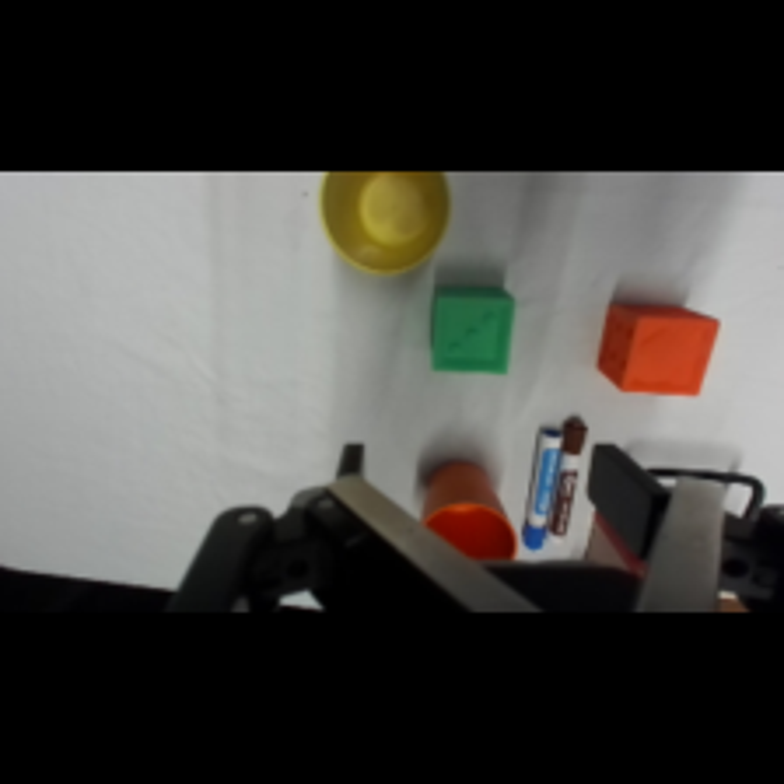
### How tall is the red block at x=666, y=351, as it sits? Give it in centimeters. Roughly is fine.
5 centimeters.

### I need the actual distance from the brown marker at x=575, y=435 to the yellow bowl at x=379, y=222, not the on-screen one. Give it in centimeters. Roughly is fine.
24 centimeters.

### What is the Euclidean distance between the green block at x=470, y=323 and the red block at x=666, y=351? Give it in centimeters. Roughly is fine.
14 centimeters.

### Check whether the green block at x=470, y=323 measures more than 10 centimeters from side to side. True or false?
False.

